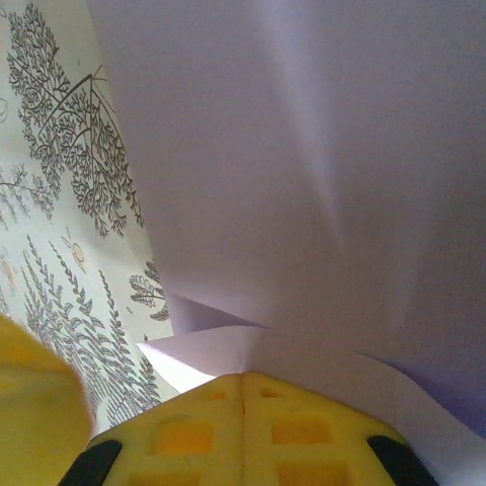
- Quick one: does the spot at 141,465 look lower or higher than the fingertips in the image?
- Lower.
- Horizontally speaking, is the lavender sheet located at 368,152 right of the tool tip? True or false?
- True.
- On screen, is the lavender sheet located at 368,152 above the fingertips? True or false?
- True.
